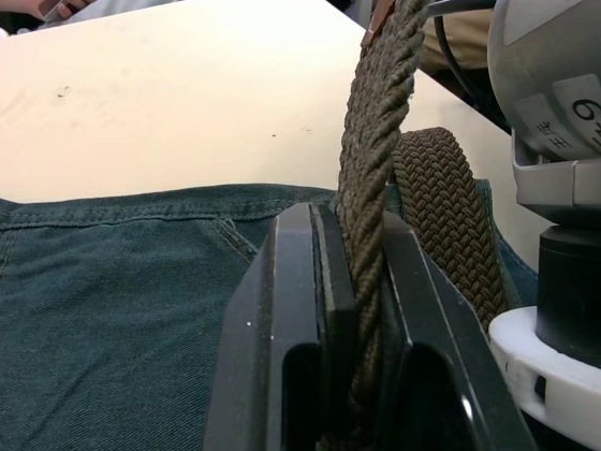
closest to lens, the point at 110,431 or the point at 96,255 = the point at 110,431
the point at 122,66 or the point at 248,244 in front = the point at 248,244
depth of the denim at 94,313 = 20.4 cm
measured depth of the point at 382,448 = 6.3 cm
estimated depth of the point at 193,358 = 18.9 cm
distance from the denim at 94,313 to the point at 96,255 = 3.7 cm
